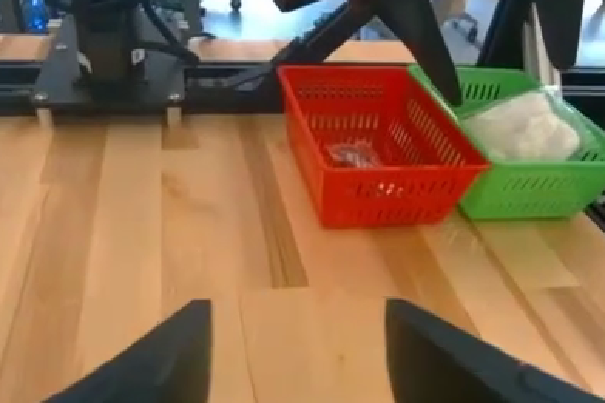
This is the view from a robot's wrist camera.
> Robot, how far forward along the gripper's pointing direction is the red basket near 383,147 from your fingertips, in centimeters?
The red basket near 383,147: 33.9 centimeters.
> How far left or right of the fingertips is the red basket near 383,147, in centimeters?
Approximately 9.5 centimeters to the right.
